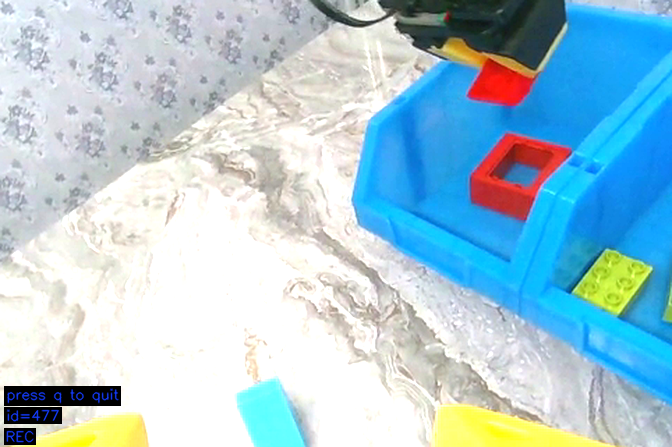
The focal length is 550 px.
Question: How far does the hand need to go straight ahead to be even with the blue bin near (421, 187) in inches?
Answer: The blue bin near (421, 187) is 14.9 in ahead.

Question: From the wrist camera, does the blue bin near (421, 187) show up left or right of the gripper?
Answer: Should be right.

